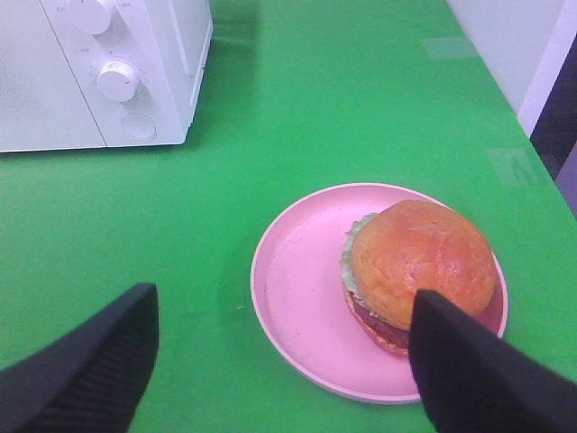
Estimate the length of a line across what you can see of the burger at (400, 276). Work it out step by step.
Real span ≈ 11.6 cm
Opposite edges: (348, 306), (480, 232)
Span in pixels = √((480 − 348)² + (306 − 232)²) = 151 px
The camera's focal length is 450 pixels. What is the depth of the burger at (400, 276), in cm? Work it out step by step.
Distance = focal length × real span ÷ span in pixels = 450 × 11.6 ÷ 151 = 34.6 cm
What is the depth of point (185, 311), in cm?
39.9
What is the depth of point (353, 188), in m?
0.445
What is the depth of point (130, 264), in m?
0.435
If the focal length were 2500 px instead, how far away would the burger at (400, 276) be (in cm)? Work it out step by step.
Distance = focal length × real span ÷ span in pixels = 2500 × 11.6 ÷ 151 = 192.1 cm
